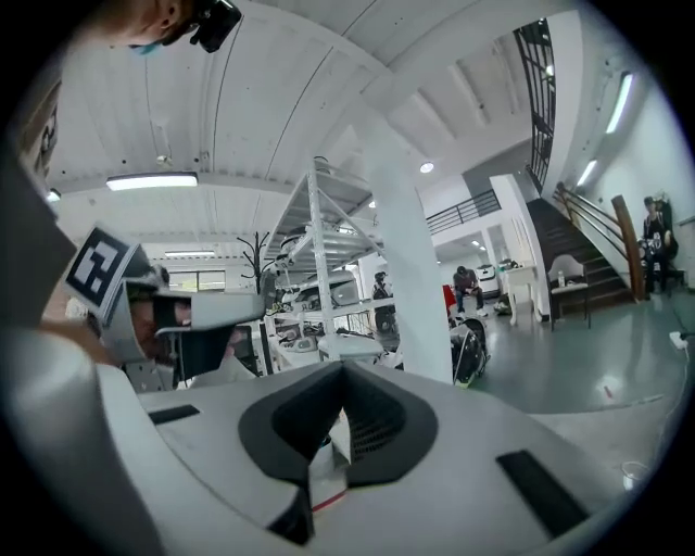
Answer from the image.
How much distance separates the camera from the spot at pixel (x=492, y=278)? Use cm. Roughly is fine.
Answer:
358 centimetres.
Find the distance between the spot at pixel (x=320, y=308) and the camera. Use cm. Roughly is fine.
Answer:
101 centimetres.
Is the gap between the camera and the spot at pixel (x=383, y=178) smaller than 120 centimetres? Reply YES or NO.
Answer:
YES.
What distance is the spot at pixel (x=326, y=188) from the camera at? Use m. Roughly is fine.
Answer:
1.01 metres.
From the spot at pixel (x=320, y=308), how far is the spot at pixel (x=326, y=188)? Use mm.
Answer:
796 millimetres.
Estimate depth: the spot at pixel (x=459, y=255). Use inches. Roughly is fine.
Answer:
226 inches.
